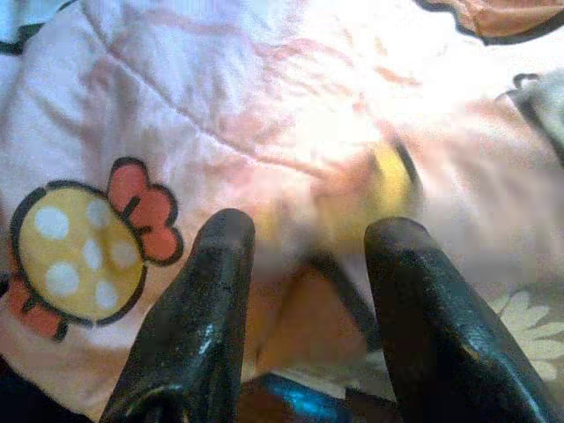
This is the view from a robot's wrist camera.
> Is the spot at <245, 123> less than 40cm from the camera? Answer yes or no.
Yes.
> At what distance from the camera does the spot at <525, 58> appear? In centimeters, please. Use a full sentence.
The estimated depth of the spot at <525, 58> from the camera is 21.1cm.
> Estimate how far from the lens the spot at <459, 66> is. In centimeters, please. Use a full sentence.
In camera coordinates, the spot at <459, 66> has a depth of 18.7cm.
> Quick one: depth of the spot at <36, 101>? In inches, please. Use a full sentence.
The distance from the camera to the spot at <36, 101> is 7.1in.
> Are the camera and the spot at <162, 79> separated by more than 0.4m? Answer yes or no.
No.
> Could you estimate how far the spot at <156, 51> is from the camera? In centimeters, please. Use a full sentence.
The spot at <156, 51> has a depth from the camera of 19.4cm.
